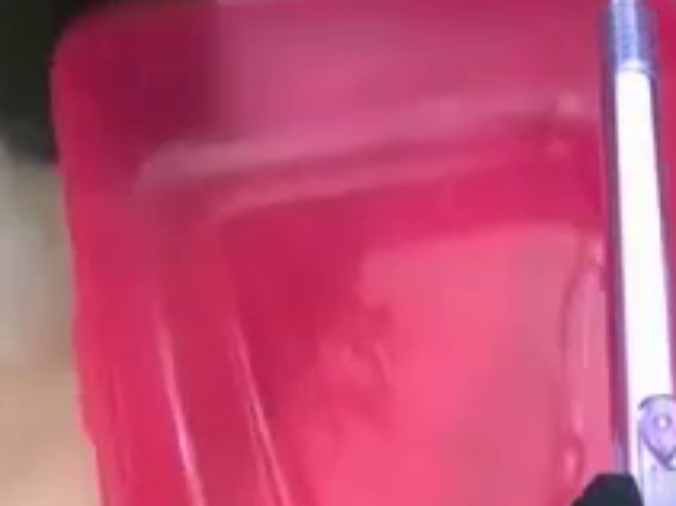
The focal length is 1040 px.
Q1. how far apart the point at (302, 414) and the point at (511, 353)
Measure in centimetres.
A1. 4.3

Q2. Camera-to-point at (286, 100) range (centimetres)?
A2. 24.5

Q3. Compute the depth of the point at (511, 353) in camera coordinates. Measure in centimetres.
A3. 20.8

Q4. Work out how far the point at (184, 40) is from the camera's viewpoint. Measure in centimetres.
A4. 23.5

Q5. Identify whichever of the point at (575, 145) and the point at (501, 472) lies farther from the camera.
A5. point at (575, 145)

